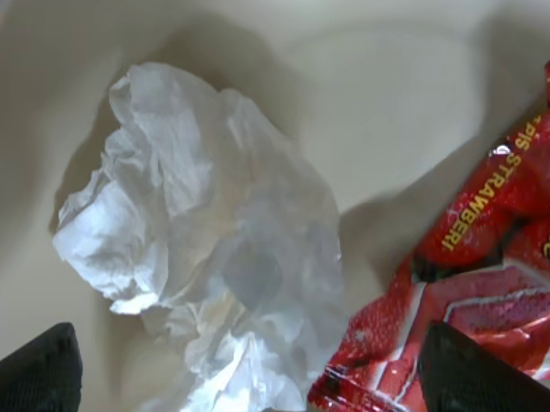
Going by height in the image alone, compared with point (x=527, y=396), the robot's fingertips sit higher.
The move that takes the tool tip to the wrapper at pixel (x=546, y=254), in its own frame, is 74 millimeters right, 7 millimeters up and 23 millimeters forward.
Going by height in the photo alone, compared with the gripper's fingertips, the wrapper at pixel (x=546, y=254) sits higher.
